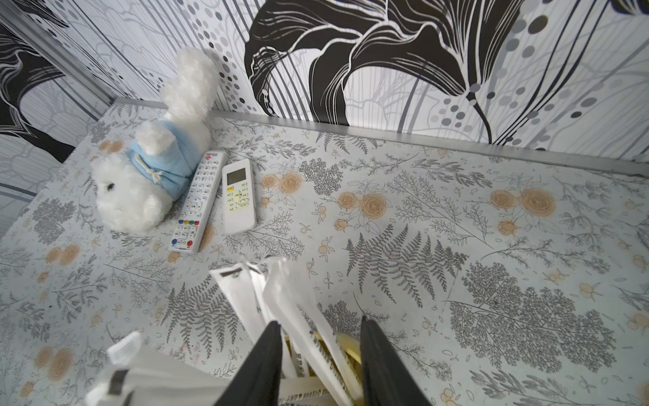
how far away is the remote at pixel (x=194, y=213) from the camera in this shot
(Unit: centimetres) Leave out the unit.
38.4
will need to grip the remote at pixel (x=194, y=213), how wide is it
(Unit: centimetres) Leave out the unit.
5.0
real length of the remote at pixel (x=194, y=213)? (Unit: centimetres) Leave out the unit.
17.8
